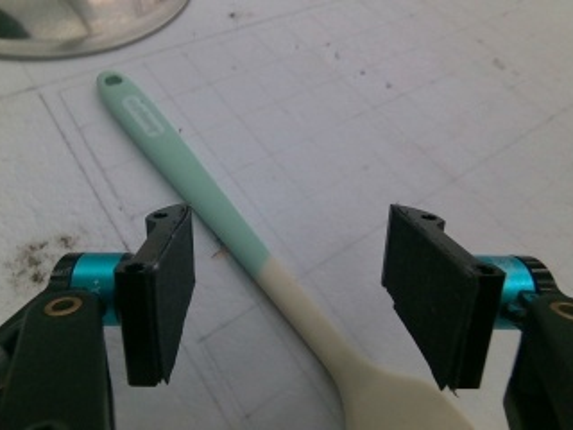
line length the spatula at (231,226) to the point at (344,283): 4.2 cm
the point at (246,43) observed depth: 19.4 cm
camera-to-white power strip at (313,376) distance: white power strip not visible
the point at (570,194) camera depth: 17.5 cm
